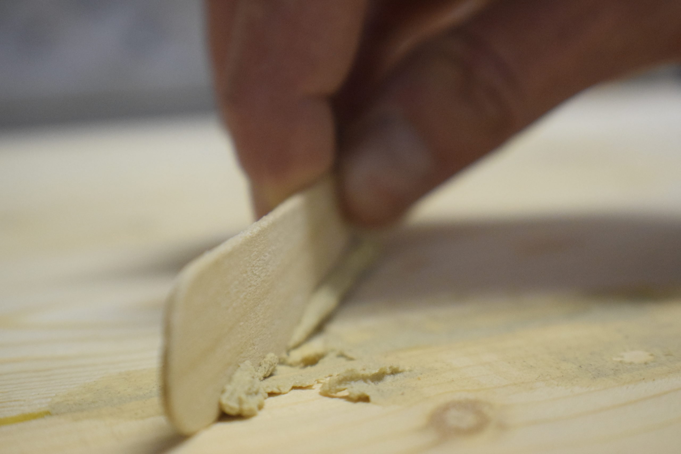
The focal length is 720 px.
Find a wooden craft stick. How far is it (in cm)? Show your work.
Location: (249, 300)
Edge pixels: (165, 410), (335, 198)
Span in the image = sqrt((335 - 165)^2 + (410 - 198)^2) = 272 px
Real span: about 3.6 cm
Depth = focal length * real span / span in the image = 720 * 3.6 / 272 = 9.5 cm
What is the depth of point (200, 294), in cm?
8.4
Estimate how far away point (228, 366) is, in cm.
9.3
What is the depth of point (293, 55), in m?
0.135
